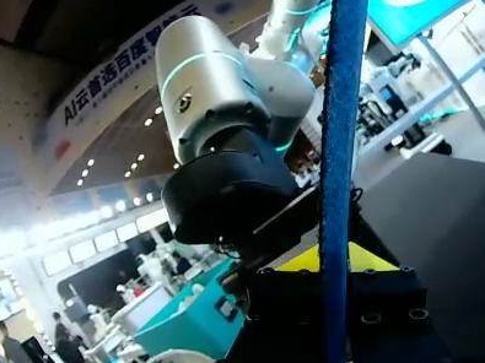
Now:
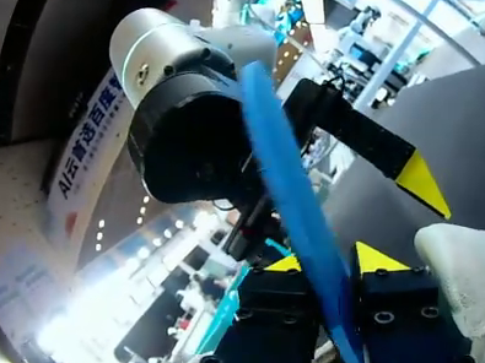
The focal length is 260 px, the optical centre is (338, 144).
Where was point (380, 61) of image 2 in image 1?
[405, 110]
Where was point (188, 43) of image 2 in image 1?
[234, 89]
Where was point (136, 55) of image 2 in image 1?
[183, 75]
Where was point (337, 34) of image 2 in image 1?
[373, 70]
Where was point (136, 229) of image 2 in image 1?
[121, 181]
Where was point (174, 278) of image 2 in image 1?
[141, 241]
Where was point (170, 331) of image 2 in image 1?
[118, 288]
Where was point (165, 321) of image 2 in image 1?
[117, 276]
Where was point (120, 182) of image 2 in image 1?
[123, 131]
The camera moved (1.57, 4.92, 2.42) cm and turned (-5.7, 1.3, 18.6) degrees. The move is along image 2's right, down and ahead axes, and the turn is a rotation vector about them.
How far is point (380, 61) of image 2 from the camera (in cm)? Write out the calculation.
Same point in image 1: (405, 110)
Lens distortion: small
With the camera's turn undone = (405, 110) rotated by (5.7, -1.3, -18.6) degrees = (381, 65)
Disparity in y = 65 − 61 = 4 px, too small to triangulate
Depth ≈ 312.2 cm
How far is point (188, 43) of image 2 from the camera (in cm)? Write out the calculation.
Same point in image 1: (234, 89)
Lens distortion: too large to triangulate
Depth ≈ 17.3 cm
